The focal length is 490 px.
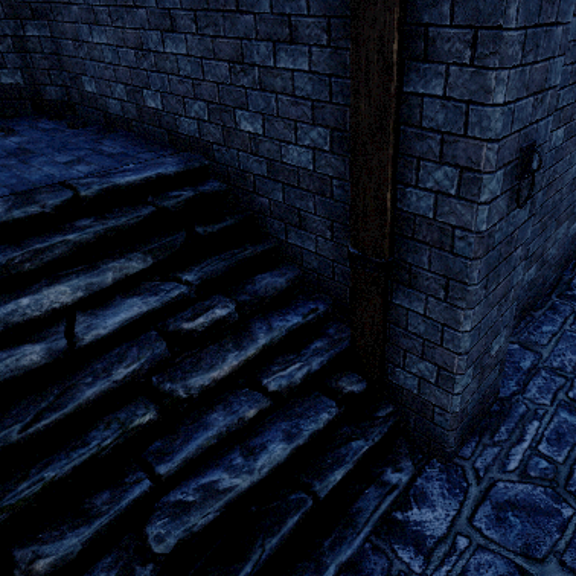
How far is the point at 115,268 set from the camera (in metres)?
3.94

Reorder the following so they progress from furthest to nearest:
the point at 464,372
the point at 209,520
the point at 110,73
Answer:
1. the point at 110,73
2. the point at 464,372
3. the point at 209,520

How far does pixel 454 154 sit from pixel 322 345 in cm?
203

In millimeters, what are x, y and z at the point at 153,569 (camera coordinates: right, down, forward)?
(-710, 1537, 2973)

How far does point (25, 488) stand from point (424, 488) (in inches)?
102

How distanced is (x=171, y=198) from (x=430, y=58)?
8.78ft

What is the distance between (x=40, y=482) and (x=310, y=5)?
335cm

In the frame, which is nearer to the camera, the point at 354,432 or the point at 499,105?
the point at 499,105

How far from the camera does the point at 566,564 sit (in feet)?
10.3

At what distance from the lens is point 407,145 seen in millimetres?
2886

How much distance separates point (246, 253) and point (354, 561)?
2.52 m

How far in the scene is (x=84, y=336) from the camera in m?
3.61

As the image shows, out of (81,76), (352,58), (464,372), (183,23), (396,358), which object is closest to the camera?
(352,58)

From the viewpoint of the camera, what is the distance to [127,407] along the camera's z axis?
3432mm

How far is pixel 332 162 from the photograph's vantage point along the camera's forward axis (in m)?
3.67

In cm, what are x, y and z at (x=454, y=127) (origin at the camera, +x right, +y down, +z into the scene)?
(95, -92, 260)

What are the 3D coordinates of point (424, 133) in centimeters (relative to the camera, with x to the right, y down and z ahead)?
(82, -93, 276)

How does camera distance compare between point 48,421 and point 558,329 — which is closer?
point 48,421

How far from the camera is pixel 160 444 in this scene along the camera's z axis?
343cm

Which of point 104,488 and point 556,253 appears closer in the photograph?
point 104,488

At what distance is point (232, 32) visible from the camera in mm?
3881

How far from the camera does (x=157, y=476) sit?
3251 millimetres

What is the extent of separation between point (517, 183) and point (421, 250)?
76cm
